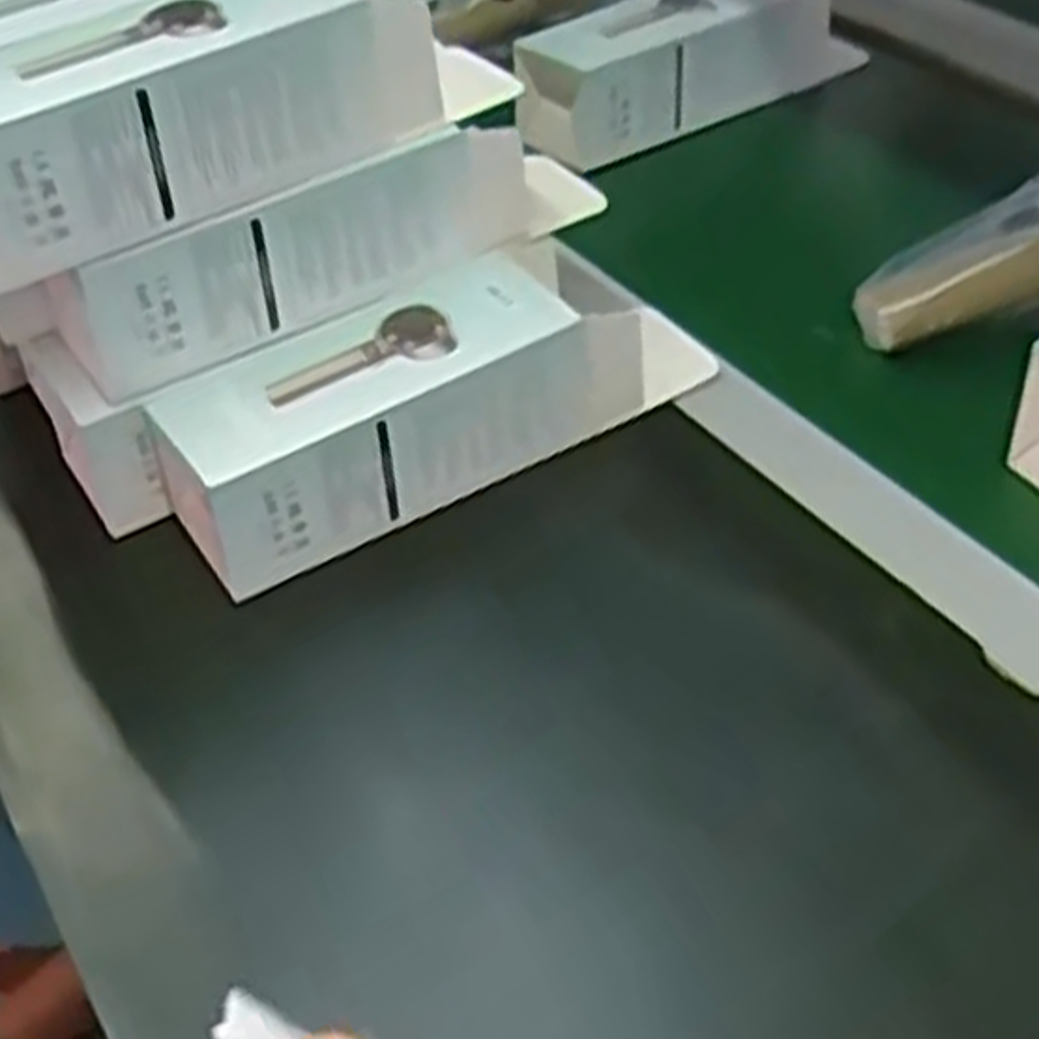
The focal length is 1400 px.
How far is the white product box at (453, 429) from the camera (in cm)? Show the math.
Endpoints: (184, 530), (651, 311)
Actual size ~ 20.5 cm
Apparent size = sqrt((651 - 184)**2 + (530 - 311)**2) = 516 px
Depth = focal length * actual size / apparent size = 1400 * 20.5 / 516 = 55.6 cm
